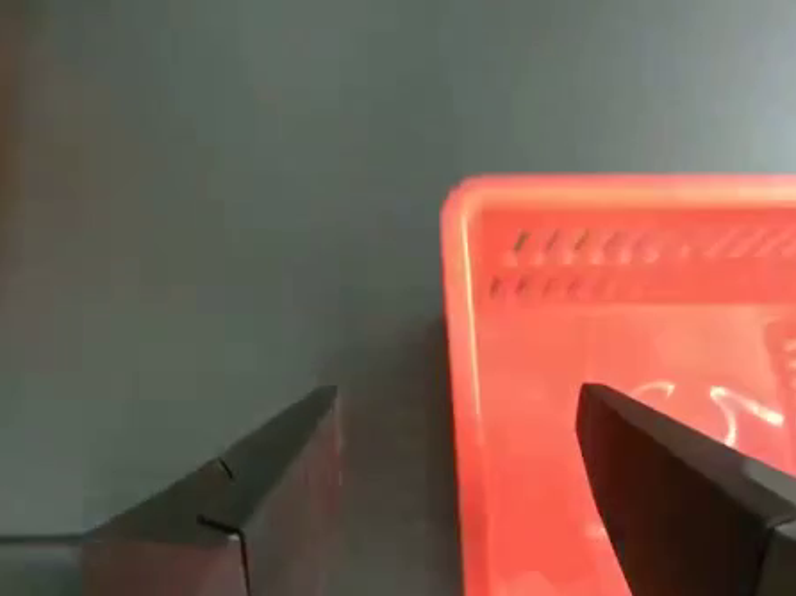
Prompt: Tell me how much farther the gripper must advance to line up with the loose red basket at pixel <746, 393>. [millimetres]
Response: 56mm

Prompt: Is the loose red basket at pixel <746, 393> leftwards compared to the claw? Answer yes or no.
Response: no

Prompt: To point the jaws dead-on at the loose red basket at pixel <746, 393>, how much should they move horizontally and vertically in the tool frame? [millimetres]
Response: right 84mm; down 24mm

